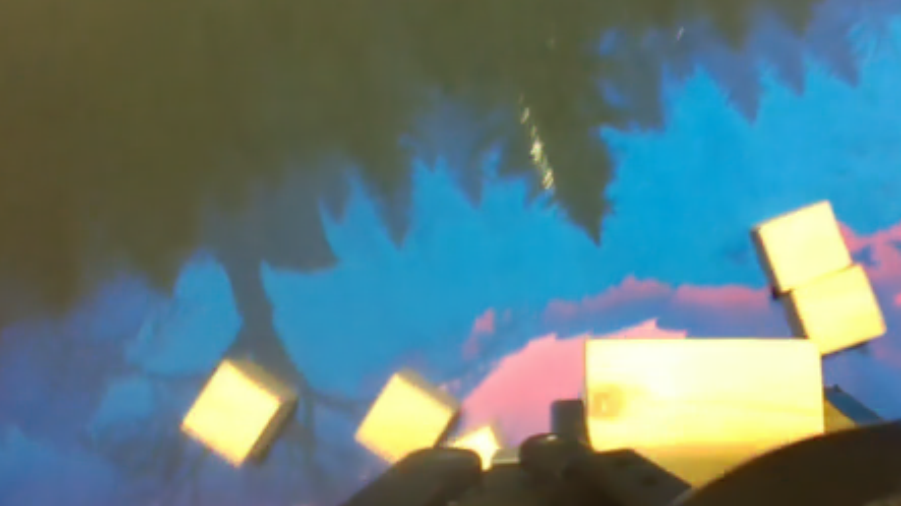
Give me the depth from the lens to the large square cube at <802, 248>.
38.7 cm

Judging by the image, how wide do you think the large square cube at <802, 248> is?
3.4 cm

